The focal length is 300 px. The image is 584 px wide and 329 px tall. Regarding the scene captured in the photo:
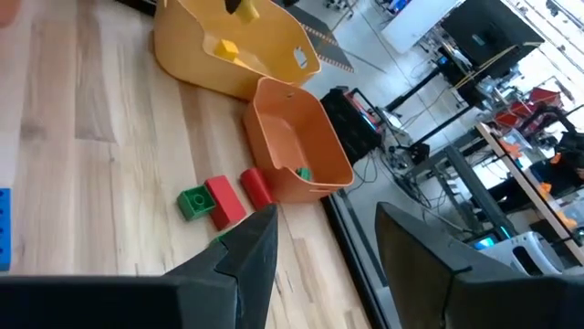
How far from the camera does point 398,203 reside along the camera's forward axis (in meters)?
2.70

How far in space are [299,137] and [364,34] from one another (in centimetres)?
493.7

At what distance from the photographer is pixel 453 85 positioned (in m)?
2.74

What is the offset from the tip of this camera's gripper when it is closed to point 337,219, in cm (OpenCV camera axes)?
(5.7, 7.4, 39.7)

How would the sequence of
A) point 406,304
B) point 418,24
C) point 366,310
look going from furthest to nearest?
point 418,24 > point 366,310 > point 406,304

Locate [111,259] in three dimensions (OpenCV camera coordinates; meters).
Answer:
(-0.177, 0.089, 0.279)

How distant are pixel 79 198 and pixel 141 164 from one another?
76 mm

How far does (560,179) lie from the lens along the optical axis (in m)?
2.33

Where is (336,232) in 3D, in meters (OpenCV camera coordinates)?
(0.066, 0.114, 0.505)

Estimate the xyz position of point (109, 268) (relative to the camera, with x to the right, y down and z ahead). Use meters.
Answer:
(-0.176, 0.096, 0.274)

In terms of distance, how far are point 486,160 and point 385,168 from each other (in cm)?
93.5

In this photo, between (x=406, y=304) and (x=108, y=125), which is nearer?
(x=406, y=304)

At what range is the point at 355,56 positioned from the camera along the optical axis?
159.46 inches

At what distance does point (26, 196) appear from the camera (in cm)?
26.4

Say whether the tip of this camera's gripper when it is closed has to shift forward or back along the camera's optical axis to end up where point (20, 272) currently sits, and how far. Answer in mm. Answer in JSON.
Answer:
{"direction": "forward", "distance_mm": 125}

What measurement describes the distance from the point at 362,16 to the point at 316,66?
5464 millimetres

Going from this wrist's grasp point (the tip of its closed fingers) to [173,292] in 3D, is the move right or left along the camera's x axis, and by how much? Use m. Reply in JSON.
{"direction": "left", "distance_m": 0.027}

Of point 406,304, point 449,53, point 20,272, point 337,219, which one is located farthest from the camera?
point 449,53

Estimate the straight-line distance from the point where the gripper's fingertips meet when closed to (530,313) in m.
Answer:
0.07

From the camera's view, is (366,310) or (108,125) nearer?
(108,125)

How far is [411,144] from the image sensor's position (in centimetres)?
340.0

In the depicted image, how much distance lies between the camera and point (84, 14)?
0.42 m

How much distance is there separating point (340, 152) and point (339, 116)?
176.2cm

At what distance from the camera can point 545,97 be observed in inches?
114.27

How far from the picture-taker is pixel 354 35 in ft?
14.98

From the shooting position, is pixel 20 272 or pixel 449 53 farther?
pixel 449 53

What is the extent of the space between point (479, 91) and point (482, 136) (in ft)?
1.31
